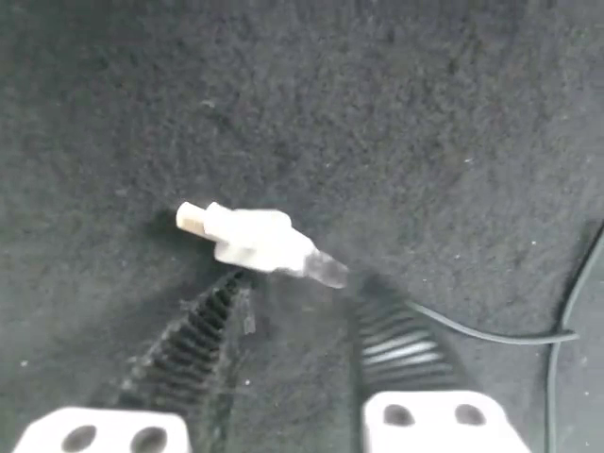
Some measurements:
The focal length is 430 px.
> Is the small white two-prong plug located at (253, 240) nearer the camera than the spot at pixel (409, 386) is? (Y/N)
N.
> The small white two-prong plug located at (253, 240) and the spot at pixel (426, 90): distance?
0.069 m.
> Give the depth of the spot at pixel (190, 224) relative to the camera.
0.112 m.
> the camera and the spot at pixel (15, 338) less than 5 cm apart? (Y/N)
N.
